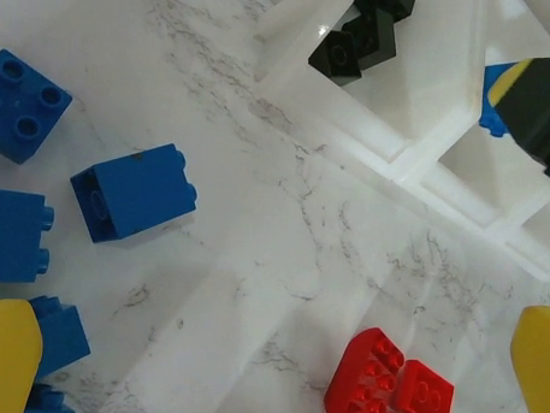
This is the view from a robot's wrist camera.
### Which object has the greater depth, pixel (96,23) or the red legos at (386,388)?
the red legos at (386,388)

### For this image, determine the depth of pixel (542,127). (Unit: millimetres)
255 millimeters

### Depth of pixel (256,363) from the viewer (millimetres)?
261 millimeters

